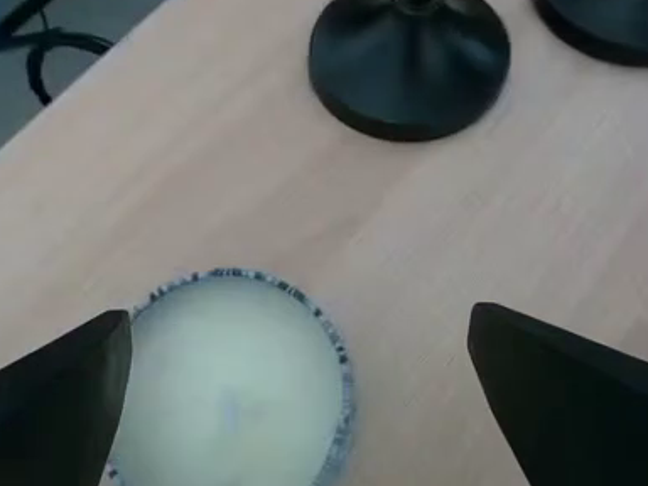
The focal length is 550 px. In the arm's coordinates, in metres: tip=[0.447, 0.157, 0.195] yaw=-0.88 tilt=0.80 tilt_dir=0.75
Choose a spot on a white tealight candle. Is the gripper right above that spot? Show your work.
White tealight candle: at (233, 397)
Where the gripper would land: (293, 372)
Error right in the picture ≈ -0.014 m
Error up in the picture ≈ -0.011 m
Picture right, in the arm's axes = (cos(yaw), sin(yaw)) = (cos(-0.88), sin(-0.88)) = (0.637, -0.771)
Picture up, in the arm's axes = (-sin(yaw), cos(yaw)) = (0.771, 0.637)
Move = error right × picture right + error up × picture up = -0.014 × (0.637, -0.771) + (-0.011) × (0.771, 0.637) = (-0.017, 0.004) m
New position = tip + move = (0.447, 0.157) + (-0.017, 0.004) = (0.430, 0.161) m
Length of the move = √((-0.017)² + 0.004²) = 0.017 m
Lined up (within 0.02 m)? 0.017 < 0.02, so yes
